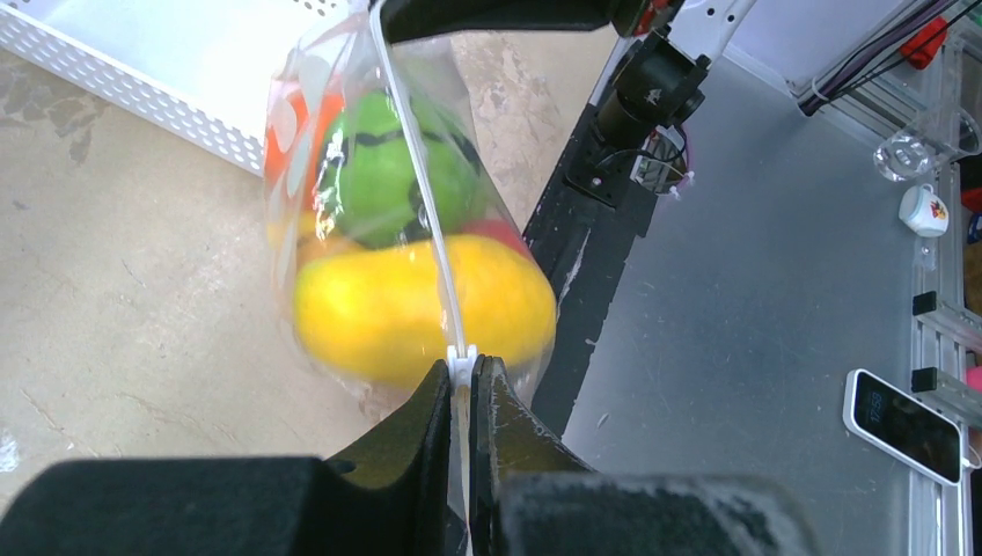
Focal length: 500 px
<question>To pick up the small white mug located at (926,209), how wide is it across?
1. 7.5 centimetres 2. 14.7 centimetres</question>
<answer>1</answer>
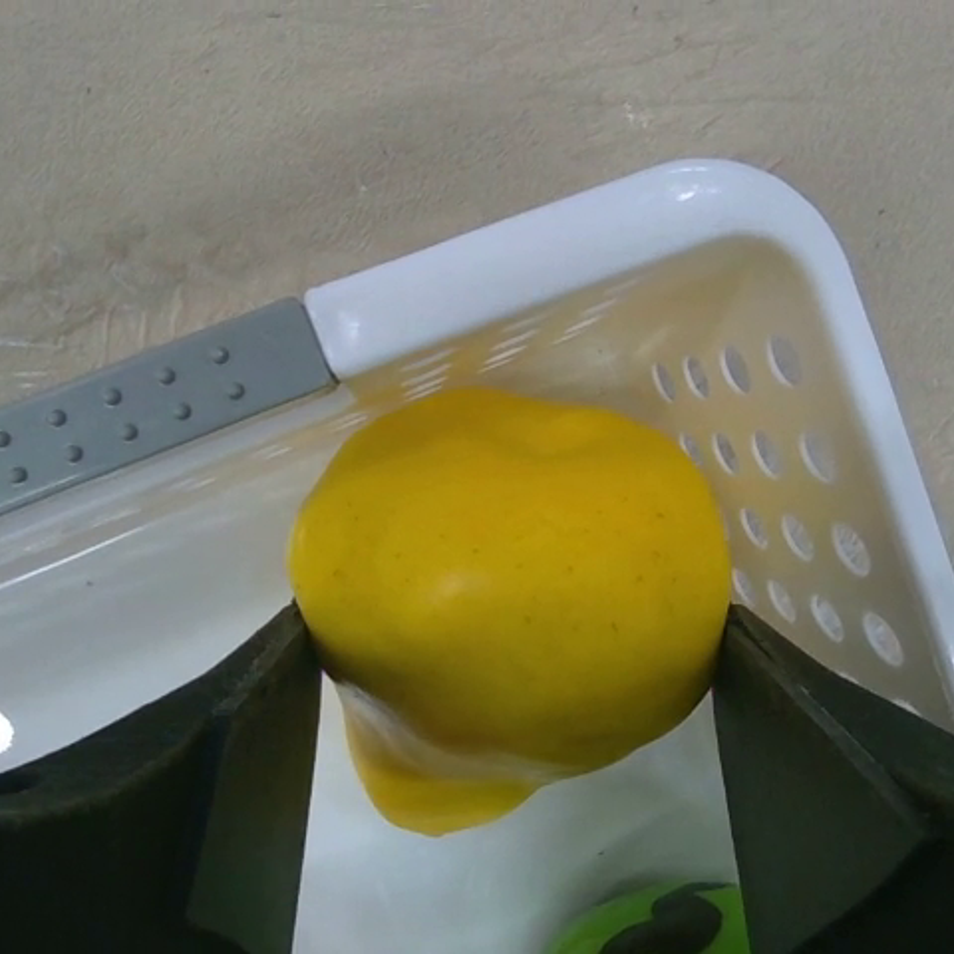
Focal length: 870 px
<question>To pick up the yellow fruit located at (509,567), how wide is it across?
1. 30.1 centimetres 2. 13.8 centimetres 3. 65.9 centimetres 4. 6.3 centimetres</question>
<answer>4</answer>
